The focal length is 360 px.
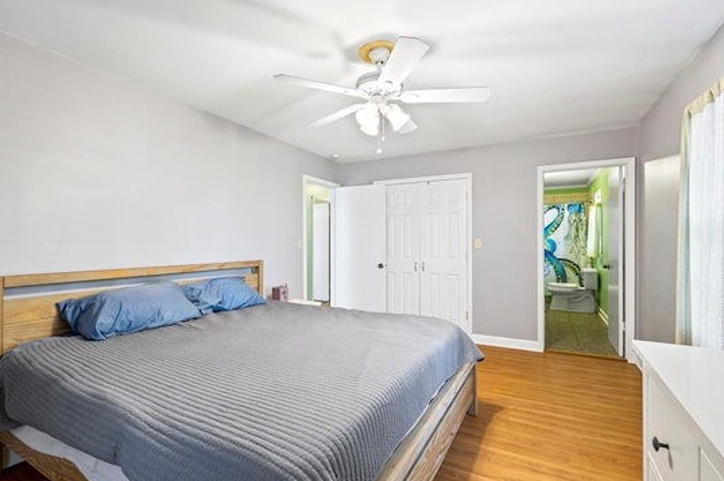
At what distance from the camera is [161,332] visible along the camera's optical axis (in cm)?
215

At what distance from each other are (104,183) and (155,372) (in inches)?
61.0

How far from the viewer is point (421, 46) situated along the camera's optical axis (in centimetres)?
163

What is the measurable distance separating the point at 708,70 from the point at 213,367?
3.09 meters

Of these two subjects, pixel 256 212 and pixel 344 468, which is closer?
pixel 344 468

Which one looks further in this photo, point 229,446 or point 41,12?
point 41,12

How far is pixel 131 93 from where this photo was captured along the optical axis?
2.50 metres

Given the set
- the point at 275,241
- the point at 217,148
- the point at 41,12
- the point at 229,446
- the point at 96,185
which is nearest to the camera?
the point at 229,446

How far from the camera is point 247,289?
308 centimetres

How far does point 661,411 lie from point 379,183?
401 centimetres

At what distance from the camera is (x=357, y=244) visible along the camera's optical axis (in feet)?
16.4

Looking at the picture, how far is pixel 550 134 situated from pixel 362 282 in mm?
2875

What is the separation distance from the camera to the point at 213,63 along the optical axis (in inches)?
89.0

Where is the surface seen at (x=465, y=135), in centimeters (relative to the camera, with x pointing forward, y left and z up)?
(393, -113, 116)

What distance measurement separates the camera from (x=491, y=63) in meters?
2.32

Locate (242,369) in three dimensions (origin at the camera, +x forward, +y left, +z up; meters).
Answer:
(1.57, 0.54, -0.57)

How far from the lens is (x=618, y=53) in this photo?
224 centimetres

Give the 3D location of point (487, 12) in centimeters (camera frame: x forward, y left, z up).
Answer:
(179, -62, 114)

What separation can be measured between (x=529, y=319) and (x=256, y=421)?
3.72 meters

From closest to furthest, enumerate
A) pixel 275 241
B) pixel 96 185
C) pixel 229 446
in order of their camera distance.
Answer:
pixel 229 446 → pixel 96 185 → pixel 275 241

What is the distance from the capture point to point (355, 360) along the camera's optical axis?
5.60 feet

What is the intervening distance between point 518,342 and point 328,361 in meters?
3.22

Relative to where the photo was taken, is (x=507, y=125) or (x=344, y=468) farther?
(x=507, y=125)
